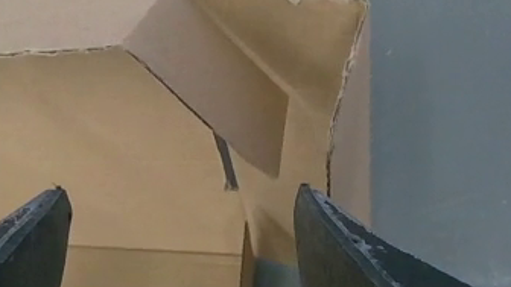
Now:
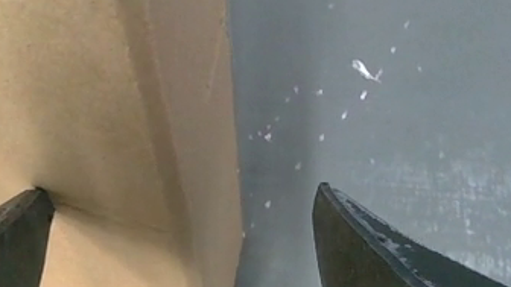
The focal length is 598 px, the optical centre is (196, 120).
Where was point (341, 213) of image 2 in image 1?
on the gripper
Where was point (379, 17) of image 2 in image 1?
hidden
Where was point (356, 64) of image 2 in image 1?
hidden
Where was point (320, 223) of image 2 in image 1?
on the gripper
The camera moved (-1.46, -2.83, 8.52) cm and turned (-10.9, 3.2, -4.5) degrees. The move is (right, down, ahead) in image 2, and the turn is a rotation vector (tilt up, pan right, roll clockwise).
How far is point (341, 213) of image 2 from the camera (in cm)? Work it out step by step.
In image 1: it moves with the camera, so can't triangulate
Depth by eye ≈ 12.8 cm
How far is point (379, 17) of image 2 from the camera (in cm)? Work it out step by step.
In image 1: hidden, so can't triangulate
Depth by eye ≈ 25.2 cm
